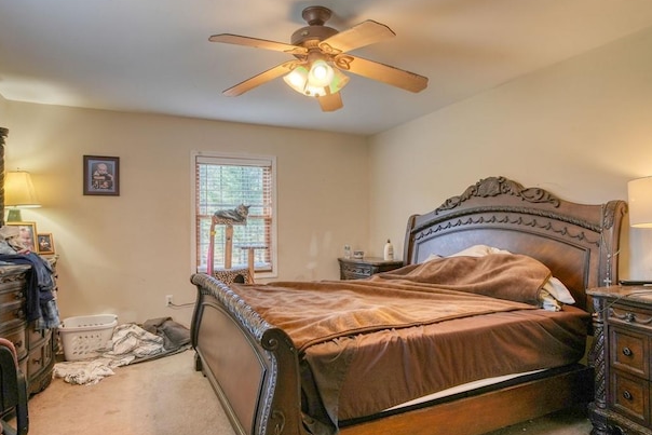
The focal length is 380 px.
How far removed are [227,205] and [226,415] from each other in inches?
109

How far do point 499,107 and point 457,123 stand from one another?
0.50m

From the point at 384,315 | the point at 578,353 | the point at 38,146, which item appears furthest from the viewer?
the point at 38,146

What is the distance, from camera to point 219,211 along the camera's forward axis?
173 inches

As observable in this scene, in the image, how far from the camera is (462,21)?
236 centimetres

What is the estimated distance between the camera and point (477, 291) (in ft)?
9.39

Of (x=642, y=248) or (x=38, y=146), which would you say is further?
(x=38, y=146)

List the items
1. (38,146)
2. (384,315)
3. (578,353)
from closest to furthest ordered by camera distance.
(384,315), (578,353), (38,146)

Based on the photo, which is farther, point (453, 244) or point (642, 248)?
point (453, 244)

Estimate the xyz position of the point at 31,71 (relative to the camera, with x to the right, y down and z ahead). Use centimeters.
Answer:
(-235, -116, 297)

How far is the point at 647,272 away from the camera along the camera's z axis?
8.24ft

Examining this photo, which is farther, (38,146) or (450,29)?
(38,146)

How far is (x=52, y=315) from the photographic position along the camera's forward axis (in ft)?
8.99

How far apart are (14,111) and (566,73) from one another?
494 centimetres

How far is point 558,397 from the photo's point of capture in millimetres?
2336

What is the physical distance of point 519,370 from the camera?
85.0 inches

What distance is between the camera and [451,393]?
1.96 m

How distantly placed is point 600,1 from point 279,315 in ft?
8.32

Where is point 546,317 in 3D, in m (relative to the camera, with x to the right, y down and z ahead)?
(1.33, 0.61, 2.32)

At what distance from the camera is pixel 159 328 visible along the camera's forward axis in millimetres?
3972

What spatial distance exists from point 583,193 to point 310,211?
3.04 metres

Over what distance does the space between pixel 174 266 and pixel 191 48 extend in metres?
2.53

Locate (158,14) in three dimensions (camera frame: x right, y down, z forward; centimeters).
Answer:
(-99, -120, 221)
